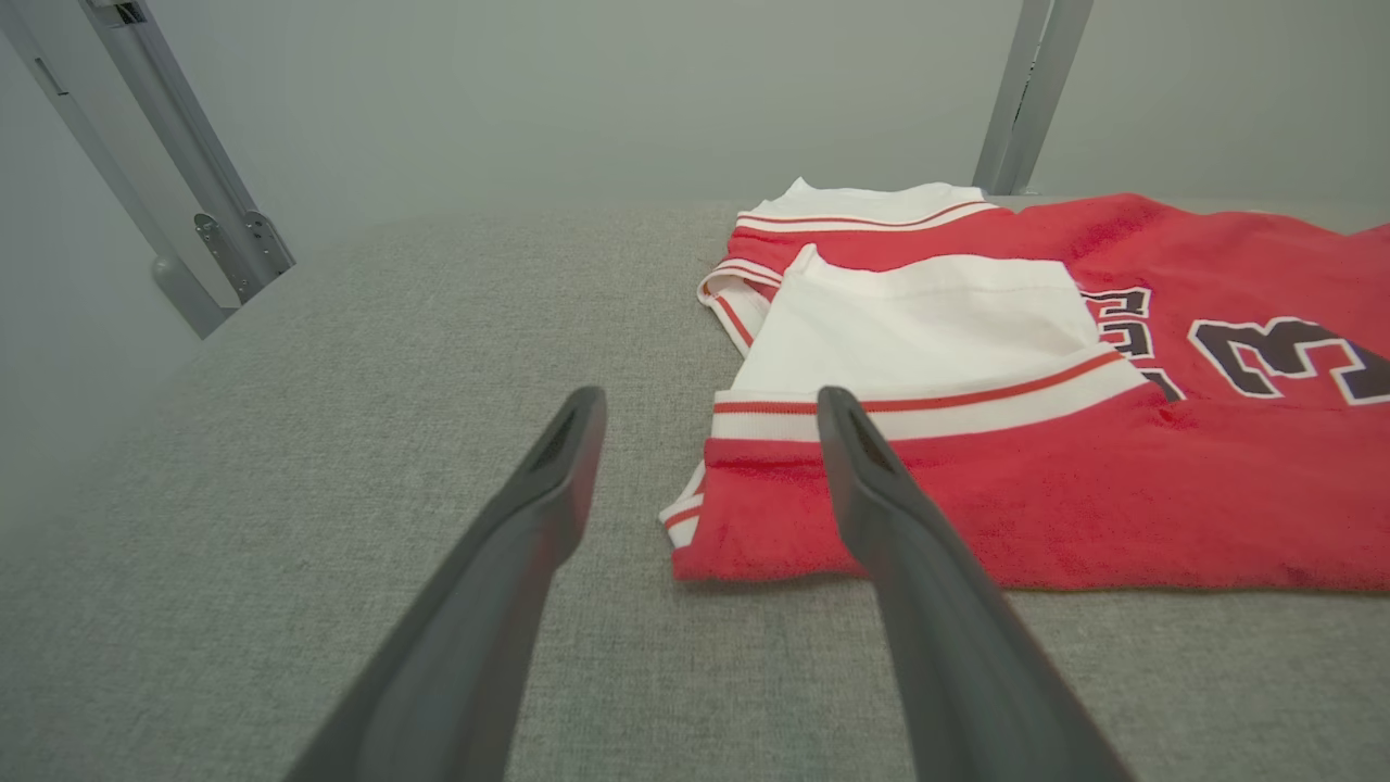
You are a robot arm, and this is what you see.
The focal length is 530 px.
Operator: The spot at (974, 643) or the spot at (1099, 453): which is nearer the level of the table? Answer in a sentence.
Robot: The spot at (1099, 453) is lower.
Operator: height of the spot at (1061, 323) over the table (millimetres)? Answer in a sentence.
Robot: It's 27 mm up.
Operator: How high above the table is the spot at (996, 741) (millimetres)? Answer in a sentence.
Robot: Its height is 99 mm.
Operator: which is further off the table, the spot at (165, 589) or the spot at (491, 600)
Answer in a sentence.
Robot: It's the spot at (491, 600).
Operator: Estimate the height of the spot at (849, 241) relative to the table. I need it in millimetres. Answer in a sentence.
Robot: It's 0 mm up.
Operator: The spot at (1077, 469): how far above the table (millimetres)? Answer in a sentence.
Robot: Its height is 15 mm.
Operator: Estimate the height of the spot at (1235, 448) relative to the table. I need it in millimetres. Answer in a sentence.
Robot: It's 15 mm up.
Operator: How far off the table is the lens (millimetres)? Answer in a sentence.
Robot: The camera is at 162 mm.
